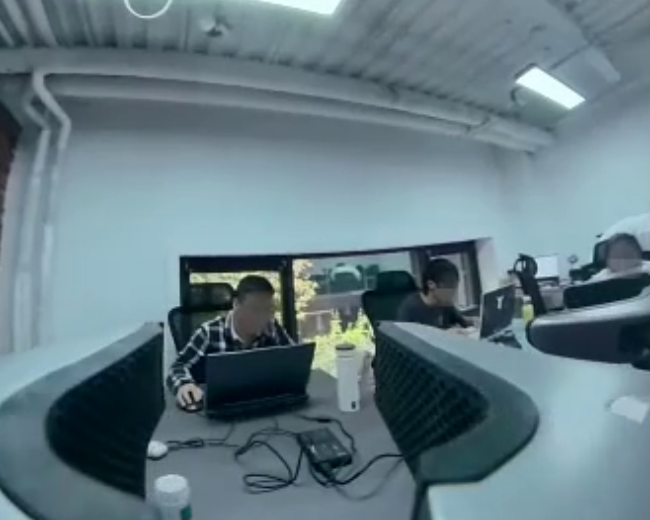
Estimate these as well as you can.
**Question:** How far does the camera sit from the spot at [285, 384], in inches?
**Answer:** 39.8

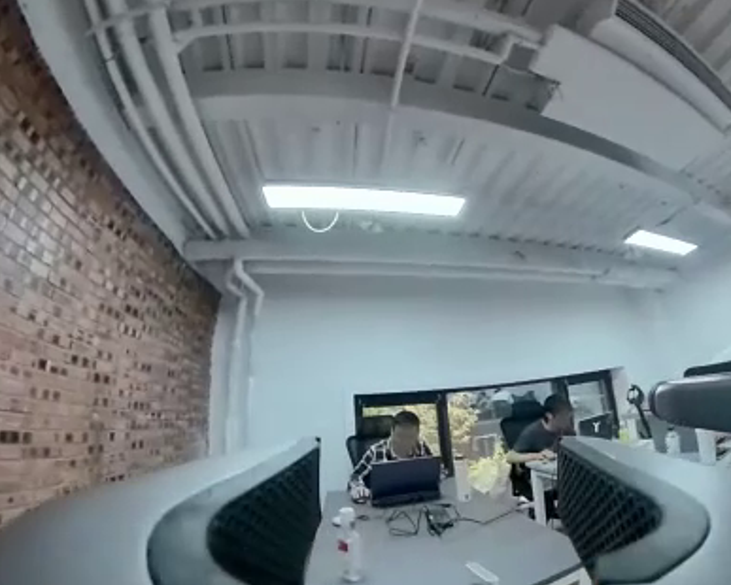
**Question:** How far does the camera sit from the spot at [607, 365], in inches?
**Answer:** 109.1

